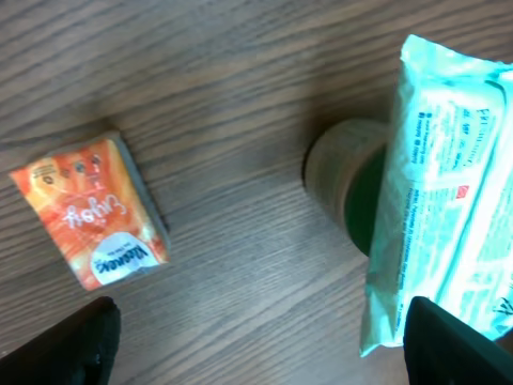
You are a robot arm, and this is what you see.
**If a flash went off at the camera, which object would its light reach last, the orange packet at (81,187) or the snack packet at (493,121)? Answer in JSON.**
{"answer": "the orange packet"}

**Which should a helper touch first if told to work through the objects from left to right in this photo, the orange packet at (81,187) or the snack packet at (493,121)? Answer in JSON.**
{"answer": "the orange packet"}

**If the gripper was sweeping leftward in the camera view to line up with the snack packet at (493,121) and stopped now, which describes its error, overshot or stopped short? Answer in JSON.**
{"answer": "overshot"}

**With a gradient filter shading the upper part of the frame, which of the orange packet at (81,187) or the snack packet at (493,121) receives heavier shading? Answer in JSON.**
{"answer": "the snack packet"}

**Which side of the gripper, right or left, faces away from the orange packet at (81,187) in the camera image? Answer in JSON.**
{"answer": "right"}

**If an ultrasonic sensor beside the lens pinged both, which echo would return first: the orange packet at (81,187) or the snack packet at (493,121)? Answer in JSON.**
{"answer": "the snack packet"}

